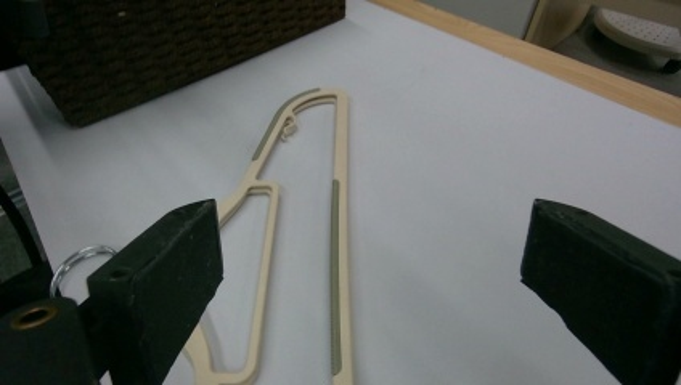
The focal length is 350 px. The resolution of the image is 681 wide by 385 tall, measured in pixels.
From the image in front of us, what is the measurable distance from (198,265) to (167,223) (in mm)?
12

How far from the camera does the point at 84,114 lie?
349 mm

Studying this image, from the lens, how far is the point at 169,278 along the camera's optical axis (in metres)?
0.071

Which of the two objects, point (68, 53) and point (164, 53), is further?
point (164, 53)

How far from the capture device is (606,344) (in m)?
0.072

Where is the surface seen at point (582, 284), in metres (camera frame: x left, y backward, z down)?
(-0.054, -0.077, 0.021)

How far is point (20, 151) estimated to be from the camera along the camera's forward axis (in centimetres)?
33.7

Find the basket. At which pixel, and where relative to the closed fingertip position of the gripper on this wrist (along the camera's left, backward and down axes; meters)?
(161, 40), offset (0.191, -0.242, -0.161)

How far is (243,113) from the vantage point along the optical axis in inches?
14.38

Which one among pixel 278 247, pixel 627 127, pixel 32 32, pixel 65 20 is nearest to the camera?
pixel 32 32

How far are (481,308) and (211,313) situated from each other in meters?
0.175

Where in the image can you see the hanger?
(338, 185)

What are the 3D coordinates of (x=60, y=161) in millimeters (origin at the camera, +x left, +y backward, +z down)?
(264, -327, -29)

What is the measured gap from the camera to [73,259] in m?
0.254

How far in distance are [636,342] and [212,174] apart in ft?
0.983

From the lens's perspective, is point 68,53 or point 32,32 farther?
point 68,53

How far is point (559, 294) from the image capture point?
0.275 ft

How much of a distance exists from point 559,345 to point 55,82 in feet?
1.493

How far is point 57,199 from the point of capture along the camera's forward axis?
295mm
